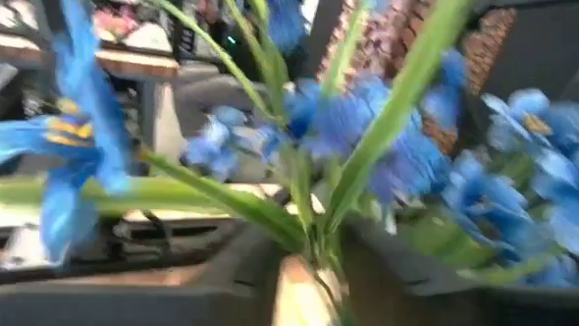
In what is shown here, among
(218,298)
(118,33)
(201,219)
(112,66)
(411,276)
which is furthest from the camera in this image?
(118,33)

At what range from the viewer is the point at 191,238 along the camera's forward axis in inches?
16.30

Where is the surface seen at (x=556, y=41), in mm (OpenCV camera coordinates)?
(1361, -617, 1633)

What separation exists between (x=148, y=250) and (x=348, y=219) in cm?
35.4

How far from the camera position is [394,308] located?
6.5 cm

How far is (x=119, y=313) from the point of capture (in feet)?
0.11

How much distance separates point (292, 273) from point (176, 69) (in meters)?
1.07

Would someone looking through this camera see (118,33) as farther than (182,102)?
No

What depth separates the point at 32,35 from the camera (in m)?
1.15

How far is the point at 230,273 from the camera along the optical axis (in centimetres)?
6.1

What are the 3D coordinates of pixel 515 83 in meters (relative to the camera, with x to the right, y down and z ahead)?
(1.288, -0.450, 1.819)

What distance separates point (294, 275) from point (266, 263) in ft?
1.26

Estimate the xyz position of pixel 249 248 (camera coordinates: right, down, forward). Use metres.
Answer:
(-0.009, 0.020, 0.073)

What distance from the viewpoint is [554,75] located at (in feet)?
5.32

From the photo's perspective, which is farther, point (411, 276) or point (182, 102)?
point (182, 102)

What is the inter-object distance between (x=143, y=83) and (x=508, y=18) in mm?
2043

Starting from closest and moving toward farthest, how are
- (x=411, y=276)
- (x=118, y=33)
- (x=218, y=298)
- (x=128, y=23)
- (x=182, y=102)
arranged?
1. (x=218, y=298)
2. (x=411, y=276)
3. (x=118, y=33)
4. (x=128, y=23)
5. (x=182, y=102)

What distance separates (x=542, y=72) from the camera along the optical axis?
1.68 meters

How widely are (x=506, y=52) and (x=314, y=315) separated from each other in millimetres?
2129

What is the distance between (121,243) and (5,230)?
13.2 centimetres

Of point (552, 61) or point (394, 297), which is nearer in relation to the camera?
point (394, 297)

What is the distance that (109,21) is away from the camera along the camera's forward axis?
1462 millimetres

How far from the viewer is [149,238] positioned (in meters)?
0.41
